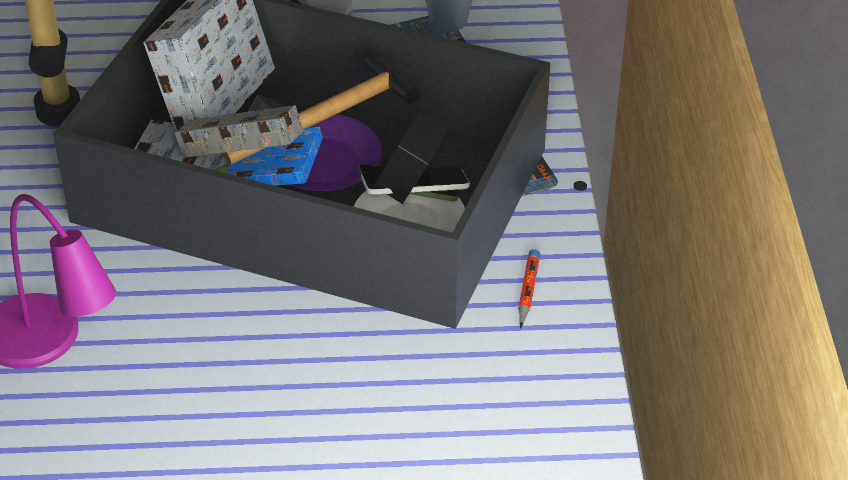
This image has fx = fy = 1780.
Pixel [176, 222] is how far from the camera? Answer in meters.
It's 2.51 m away.

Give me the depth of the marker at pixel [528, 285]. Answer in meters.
Depth: 2.49 m.

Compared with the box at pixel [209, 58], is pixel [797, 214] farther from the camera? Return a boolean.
True

